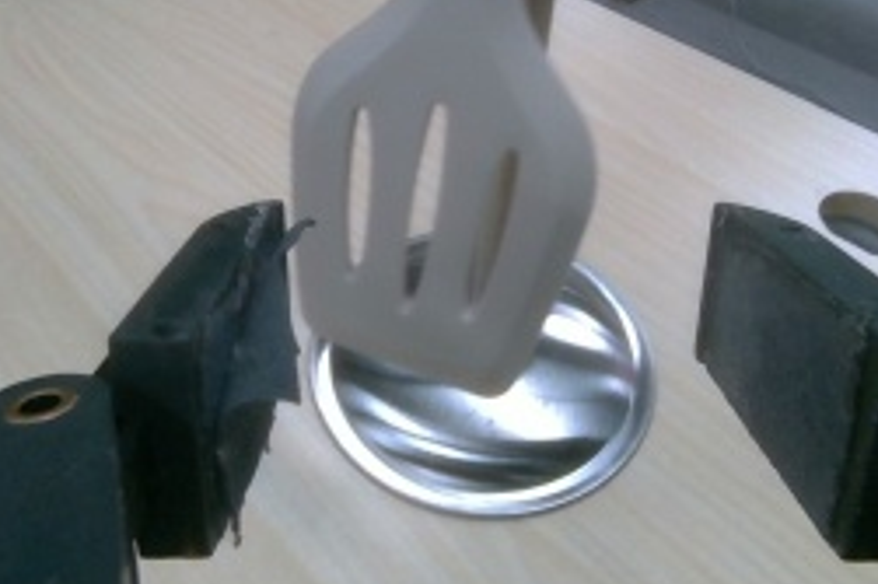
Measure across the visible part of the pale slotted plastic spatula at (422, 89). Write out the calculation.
True span ≈ 6.3 cm
Endpoints: (302, 89), (564, 89)
Apparent span = 564 - 302 = 262 px
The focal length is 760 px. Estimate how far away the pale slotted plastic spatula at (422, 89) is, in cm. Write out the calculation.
Depth = focal length × true span / apparent span = 760 × 6.3 / 262 = 18.3 cm
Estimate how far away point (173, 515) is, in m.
0.072
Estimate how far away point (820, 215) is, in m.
0.423
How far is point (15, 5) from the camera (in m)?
0.530
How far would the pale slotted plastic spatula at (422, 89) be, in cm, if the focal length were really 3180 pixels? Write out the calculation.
Depth = focal length × true span / apparent span = 3180 × 6.3 / 262 = 76.5 cm
